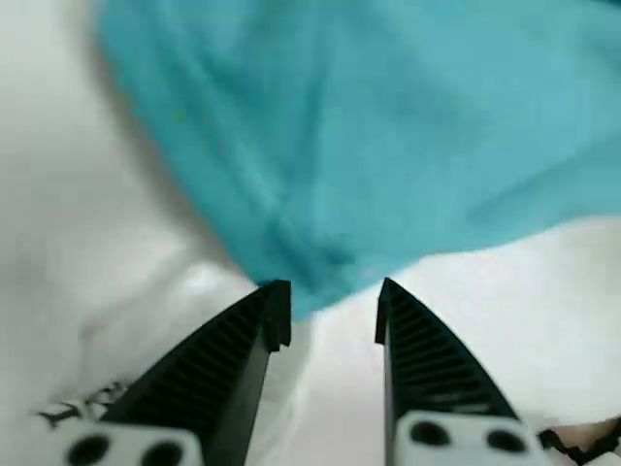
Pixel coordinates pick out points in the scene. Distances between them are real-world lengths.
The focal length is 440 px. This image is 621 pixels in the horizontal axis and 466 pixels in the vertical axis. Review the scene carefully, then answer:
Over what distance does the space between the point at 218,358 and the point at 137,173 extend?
0.074 m

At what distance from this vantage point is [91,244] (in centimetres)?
15.3

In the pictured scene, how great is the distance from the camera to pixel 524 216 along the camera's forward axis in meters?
0.170

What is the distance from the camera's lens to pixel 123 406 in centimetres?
8.4

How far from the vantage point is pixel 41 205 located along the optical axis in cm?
14.4

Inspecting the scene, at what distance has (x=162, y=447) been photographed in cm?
7.1

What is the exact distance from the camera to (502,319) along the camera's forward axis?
0.192 metres

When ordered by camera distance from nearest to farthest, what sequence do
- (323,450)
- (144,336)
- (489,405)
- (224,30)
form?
(489,405), (224,30), (144,336), (323,450)

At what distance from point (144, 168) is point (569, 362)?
205mm

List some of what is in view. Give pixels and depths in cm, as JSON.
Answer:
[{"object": "teal cloth", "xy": [369, 146], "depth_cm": 15.2}]

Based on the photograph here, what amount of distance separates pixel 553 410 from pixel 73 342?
0.228 meters

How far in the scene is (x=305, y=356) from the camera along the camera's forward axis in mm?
189

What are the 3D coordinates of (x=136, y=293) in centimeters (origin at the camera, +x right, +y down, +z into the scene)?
(-6.5, 2.3, 16.5)

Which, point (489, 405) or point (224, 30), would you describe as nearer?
point (489, 405)

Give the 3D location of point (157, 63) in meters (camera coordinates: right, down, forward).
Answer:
(-0.045, -0.050, 0.131)

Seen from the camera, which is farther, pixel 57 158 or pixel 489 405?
pixel 57 158

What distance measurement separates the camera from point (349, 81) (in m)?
0.141

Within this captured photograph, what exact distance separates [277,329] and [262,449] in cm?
12.3
